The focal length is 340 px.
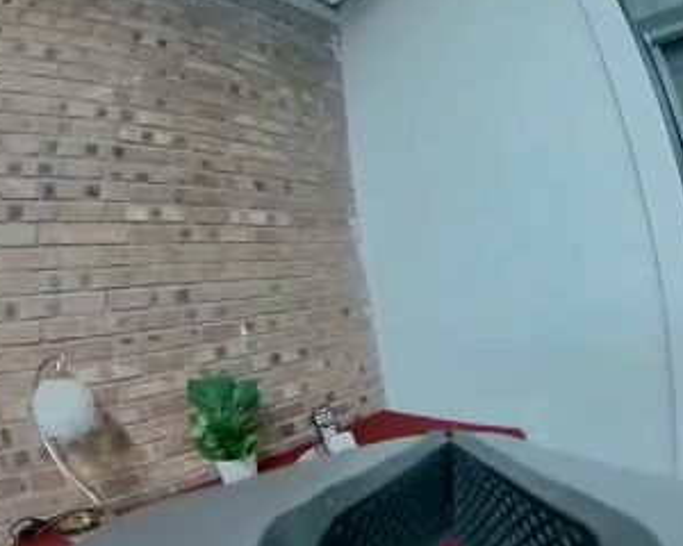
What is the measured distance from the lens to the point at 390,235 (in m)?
1.327

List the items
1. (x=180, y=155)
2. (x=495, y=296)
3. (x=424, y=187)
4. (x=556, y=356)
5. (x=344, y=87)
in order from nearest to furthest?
(x=556, y=356)
(x=495, y=296)
(x=180, y=155)
(x=424, y=187)
(x=344, y=87)

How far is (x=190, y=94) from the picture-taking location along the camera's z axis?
3.613 feet

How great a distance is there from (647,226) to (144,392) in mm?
1380

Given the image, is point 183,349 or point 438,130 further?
point 438,130

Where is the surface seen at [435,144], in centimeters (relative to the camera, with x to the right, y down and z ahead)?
(31.8, -45.9, 113.3)

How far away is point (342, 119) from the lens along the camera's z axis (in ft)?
4.921

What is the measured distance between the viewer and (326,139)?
143.1 centimetres

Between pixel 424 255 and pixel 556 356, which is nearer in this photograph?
pixel 556 356

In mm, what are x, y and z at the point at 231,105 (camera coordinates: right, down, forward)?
(-418, -591, 1192)

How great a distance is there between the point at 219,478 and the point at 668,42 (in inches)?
79.77

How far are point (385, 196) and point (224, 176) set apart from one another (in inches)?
23.57

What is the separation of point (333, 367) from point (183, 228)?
69.5cm

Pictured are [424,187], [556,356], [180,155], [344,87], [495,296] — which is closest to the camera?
[556,356]

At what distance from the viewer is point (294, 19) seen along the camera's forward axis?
55.62 inches

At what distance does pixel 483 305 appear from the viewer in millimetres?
1013

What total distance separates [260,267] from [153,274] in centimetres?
33.5

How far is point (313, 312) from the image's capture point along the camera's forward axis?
4.170ft

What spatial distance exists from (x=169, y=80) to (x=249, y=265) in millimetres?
677

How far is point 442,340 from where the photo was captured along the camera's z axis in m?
1.151

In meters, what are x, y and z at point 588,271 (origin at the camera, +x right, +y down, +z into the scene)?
(0.634, 0.000, 0.739)

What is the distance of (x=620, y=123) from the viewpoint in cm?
63.9

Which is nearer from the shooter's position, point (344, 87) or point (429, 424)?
point (429, 424)
